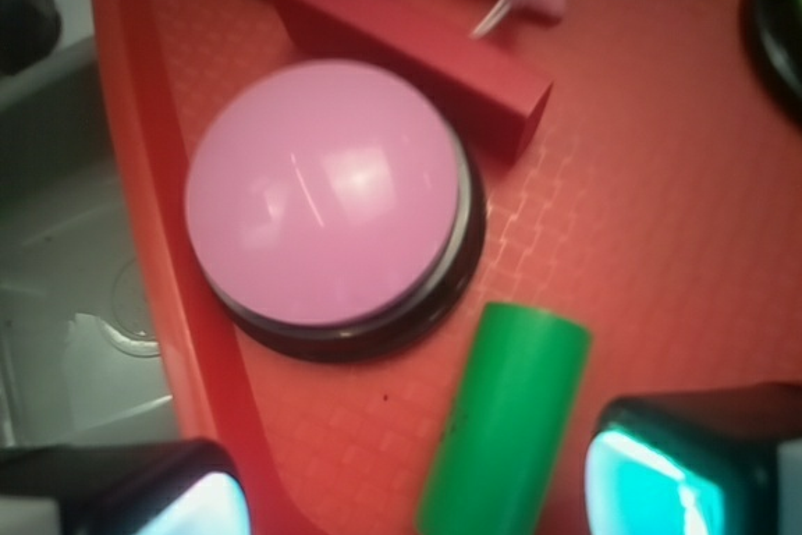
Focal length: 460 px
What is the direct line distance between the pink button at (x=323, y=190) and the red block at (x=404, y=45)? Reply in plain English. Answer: Straight line: 4.9 centimetres.
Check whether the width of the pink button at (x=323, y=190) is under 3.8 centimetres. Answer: No.
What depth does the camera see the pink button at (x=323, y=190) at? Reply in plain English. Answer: Somewhere near 11.0 centimetres.
